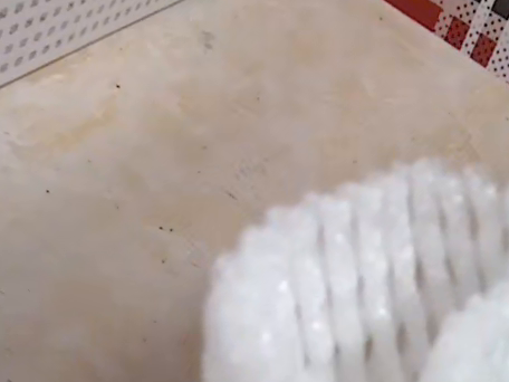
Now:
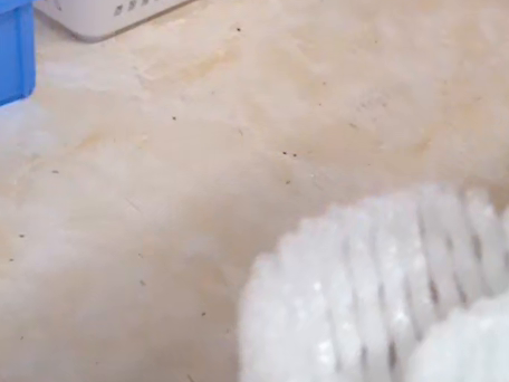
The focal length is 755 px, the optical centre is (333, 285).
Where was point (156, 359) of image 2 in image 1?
out of view
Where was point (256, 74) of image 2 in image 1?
[134, 138]
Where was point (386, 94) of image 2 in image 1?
[265, 159]
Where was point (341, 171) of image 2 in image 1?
[216, 246]
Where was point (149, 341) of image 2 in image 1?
out of view
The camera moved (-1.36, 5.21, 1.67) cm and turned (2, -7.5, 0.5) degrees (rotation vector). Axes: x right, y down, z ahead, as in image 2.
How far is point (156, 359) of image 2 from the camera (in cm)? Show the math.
In image 1: out of view, so can't triangulate
Estimated depth: about 29.4 cm
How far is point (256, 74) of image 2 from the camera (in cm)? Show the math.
In image 1: (134, 138)
Lens distortion: small, but non-square pixels can throw off triangulation
Estimated depth: about 44.6 cm
